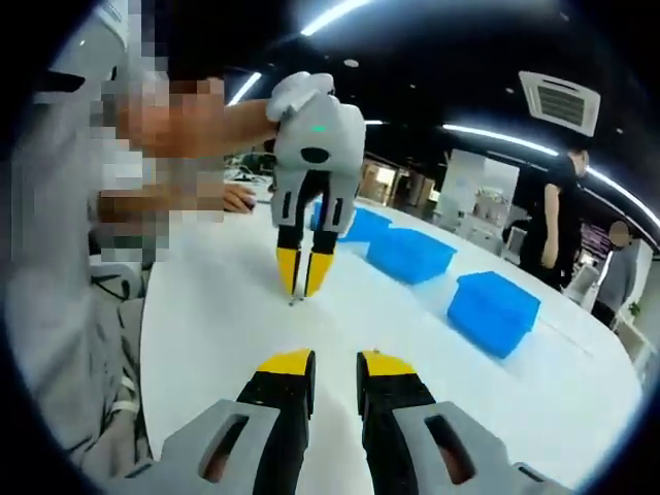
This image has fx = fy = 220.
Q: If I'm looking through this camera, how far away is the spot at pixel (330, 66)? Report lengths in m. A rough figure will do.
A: 2.45m.
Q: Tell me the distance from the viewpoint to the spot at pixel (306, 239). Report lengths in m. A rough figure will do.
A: 0.43m.
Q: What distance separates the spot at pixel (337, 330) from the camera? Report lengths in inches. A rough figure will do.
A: 8in.
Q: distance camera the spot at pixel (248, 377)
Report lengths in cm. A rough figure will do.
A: 12cm.
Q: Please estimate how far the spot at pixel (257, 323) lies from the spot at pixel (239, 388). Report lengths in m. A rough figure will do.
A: 0.07m.
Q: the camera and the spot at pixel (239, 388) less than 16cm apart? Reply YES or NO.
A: YES.
